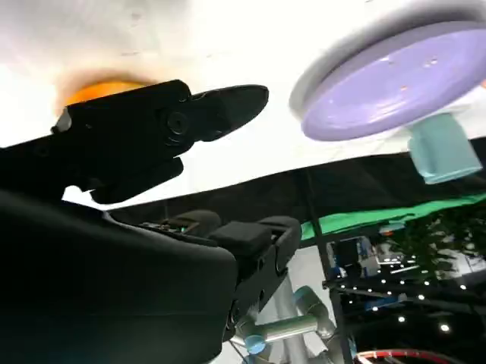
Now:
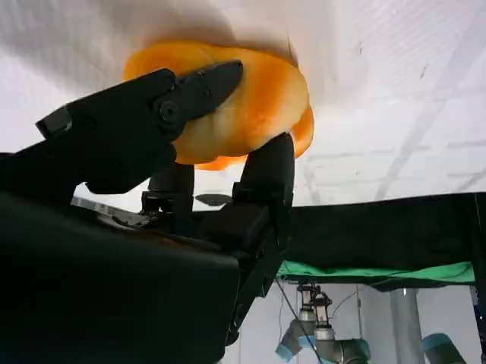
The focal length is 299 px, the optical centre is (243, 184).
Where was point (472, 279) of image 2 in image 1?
[313, 236]
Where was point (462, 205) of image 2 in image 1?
[301, 181]
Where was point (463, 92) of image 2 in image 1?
[270, 111]
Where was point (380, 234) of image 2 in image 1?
[250, 211]
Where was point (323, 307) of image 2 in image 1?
hidden
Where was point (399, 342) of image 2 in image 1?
[278, 302]
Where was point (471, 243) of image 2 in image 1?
[310, 207]
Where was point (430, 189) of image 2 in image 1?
[273, 169]
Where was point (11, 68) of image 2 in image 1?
out of view
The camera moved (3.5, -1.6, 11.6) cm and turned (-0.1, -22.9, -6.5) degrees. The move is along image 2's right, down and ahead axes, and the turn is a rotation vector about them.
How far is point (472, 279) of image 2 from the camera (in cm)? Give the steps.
Match in image 1: (313, 236)
Lens distortion: small
With the camera's turn undone = (313, 236) rotated by (0.1, 22.9, 6.5) degrees = (452, 263)
Shift in x = 452 - 472 = -20 px
Pixels from centre = 452 - 243 = 209 px
Depth = (focal length · move right - pixels from centre · move ahead) / shift = (299 · 3.5 - 209 · 11.6) / (-20) = (1046.5 - 2424.4) / (-20) = -1377.9 / (-20) = 68.9 cm
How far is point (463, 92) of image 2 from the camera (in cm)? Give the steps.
Match in image 1: (270, 111)
Lens distortion: small
With the camera's turn undone = (270, 111) rotated by (0.1, 22.9, 6.5) degrees = (412, 112)
Shift in x = 412 - 463 = -51 px
Pixels from centre = 412 - 243 = 169 px
Depth = (focal length · move right - pixels from centre · move ahead) / shift = (299 · 3.5 - 169 · 11.6) / (-51) = (1046.5 - 1960.4) / (-51) = -913.9 / (-51) = 17.9 cm
